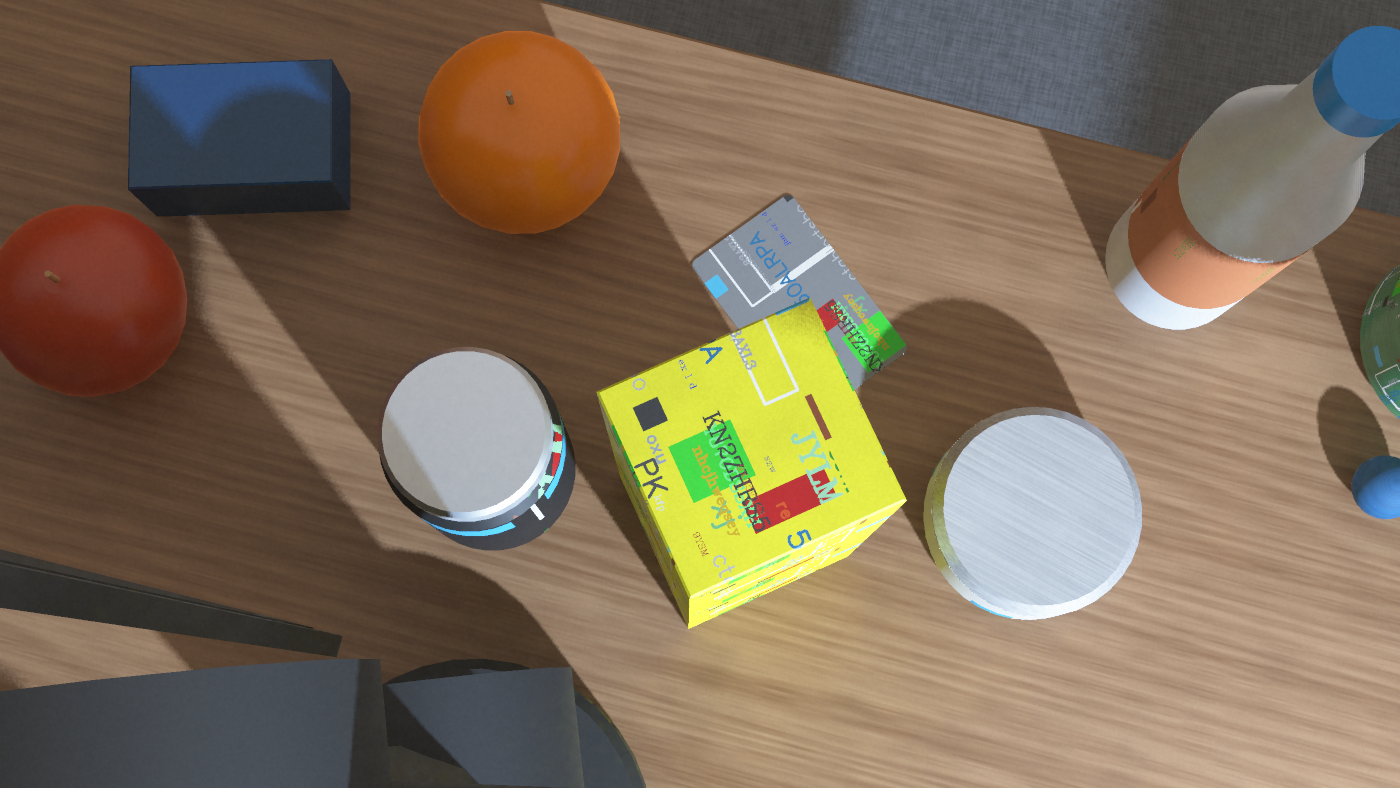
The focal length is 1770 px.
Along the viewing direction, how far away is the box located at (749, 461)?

54.2 cm

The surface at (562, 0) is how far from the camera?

142.0 cm

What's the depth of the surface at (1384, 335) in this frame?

72.6 cm

